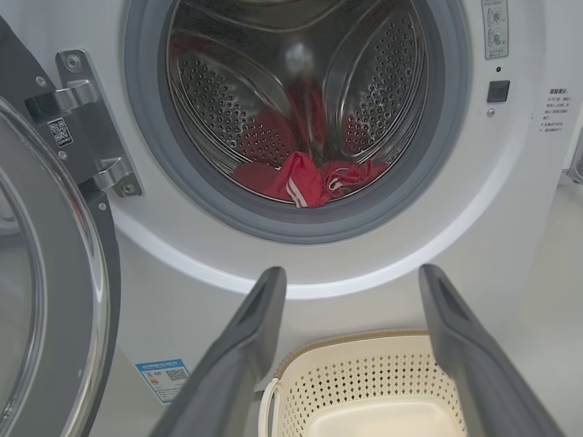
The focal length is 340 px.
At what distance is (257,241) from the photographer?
0.40 metres

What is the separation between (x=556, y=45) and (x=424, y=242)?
0.23 meters

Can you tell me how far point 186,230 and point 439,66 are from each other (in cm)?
30.3

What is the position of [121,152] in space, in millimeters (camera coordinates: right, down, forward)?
(-151, -59, 338)

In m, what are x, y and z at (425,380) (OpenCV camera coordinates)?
(0.190, 0.232, 0.451)

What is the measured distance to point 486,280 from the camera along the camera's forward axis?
41.3 centimetres

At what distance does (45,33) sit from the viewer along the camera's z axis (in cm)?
28.3

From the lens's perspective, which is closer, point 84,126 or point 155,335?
point 84,126

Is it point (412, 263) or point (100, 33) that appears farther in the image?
point (412, 263)

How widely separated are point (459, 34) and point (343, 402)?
47.6cm

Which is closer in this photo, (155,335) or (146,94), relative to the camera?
(146,94)

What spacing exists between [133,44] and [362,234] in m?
0.27

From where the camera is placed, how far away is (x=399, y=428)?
435 mm

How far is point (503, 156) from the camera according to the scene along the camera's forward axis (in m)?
0.33

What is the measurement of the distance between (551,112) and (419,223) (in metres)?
0.17

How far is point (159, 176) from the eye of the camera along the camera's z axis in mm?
357

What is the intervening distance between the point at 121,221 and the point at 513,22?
16.18 inches

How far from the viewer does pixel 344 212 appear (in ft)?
1.23

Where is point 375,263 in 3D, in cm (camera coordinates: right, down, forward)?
(10.4, 5.5, 40.6)

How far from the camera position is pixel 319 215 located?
14.88 inches

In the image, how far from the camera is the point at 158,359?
486 mm
